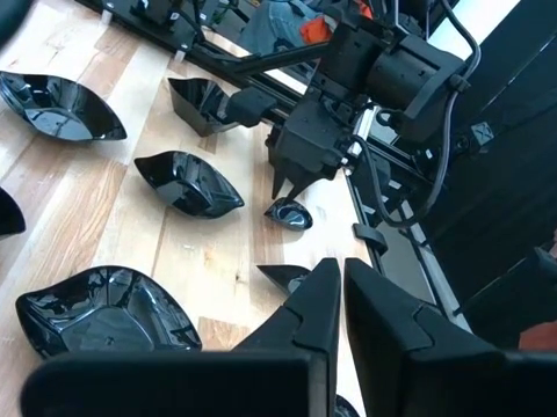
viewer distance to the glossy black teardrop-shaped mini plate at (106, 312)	9.6 inches
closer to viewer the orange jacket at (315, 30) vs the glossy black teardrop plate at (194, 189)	The glossy black teardrop plate
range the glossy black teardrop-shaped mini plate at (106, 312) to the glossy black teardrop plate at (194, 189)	5.9 inches
